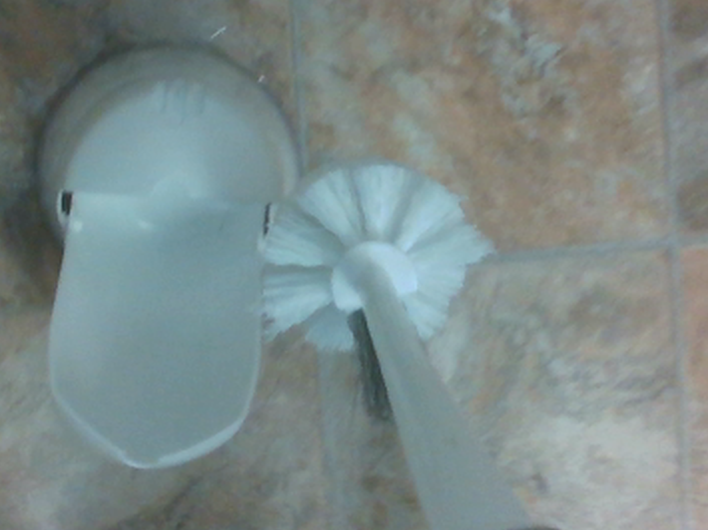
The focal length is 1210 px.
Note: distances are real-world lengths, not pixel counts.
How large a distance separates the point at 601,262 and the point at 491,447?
11.4 cm

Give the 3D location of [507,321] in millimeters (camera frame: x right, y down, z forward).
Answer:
(80, 29, 652)

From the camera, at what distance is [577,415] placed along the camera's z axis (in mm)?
667

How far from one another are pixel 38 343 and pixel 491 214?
0.25 m

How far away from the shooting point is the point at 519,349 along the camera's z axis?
2.152ft

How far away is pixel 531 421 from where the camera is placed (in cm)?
66.3

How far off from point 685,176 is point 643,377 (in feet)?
0.36

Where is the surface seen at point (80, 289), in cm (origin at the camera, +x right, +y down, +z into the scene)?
(-11.8, 1.1, 51.9)

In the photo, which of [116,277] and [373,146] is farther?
[373,146]

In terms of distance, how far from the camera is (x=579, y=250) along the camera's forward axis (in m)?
0.65

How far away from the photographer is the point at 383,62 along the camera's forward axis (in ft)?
2.03

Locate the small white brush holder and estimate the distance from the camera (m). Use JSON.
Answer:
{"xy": [156, 281], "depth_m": 0.528}

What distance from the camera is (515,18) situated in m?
0.62

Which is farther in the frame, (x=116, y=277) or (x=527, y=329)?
(x=527, y=329)

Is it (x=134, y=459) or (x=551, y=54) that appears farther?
(x=551, y=54)

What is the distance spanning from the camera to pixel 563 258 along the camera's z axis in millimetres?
651

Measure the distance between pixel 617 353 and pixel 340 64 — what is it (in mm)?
214

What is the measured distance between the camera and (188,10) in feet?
1.98
